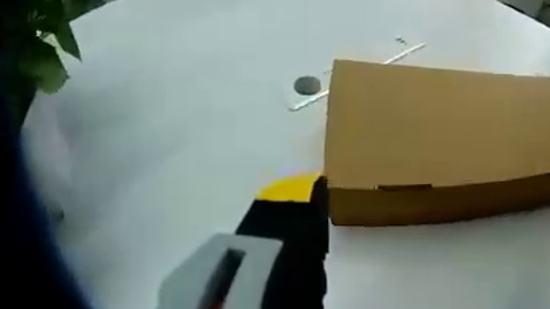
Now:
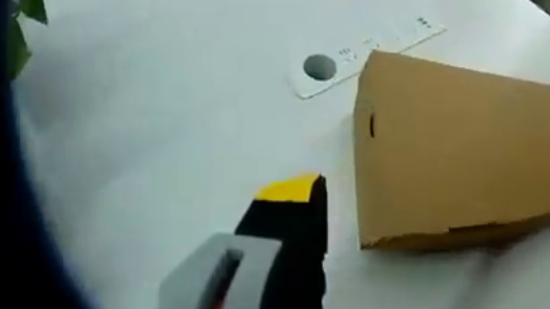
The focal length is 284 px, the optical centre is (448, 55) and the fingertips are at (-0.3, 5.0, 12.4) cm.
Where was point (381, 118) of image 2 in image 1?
[348, 116]
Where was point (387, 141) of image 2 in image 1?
[354, 134]
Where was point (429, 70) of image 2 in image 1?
[391, 72]
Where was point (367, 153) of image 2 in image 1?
[336, 145]
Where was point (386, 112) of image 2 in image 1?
[353, 110]
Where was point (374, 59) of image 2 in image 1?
[338, 67]
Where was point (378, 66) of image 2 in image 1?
[342, 72]
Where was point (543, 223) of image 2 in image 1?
[527, 203]
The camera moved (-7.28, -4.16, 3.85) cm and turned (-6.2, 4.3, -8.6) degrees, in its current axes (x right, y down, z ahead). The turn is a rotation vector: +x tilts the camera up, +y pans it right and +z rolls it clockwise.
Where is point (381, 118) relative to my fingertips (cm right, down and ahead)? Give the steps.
Match in image 1: (348, 116)
Lens distortion: too large to triangulate
Depth by eye ≈ 19.0 cm
Right of the camera ≈ -4.7 cm
Down from the camera ≈ 4.4 cm
Offset = (right, down, depth) − fingertips = (-4.7, 4.4, 19.0) − (-0.3, 5.0, 12.4) = (-4.4, -0.6, 6.6) cm
Between the fingers? no
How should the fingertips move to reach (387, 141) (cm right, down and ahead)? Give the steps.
Match in image 1: (354, 134)
Lens distortion: too large to triangulate
Depth by eye ≈ 18.0 cm
Right of the camera ≈ -4.1 cm
Down from the camera ≈ 5.7 cm
Offset = (right, down, depth) − fingertips = (-4.1, 5.7, 18.0) − (-0.3, 5.0, 12.4) = (-3.8, 0.7, 5.6) cm
Between the fingers? no
